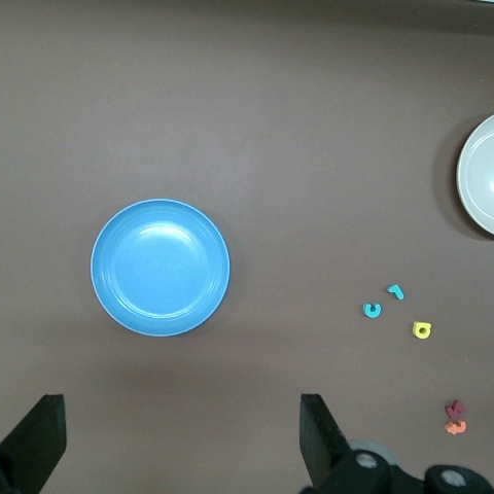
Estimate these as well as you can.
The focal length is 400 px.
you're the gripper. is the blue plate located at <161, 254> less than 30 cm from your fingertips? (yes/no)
No
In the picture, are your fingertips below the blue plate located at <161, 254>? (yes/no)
Yes
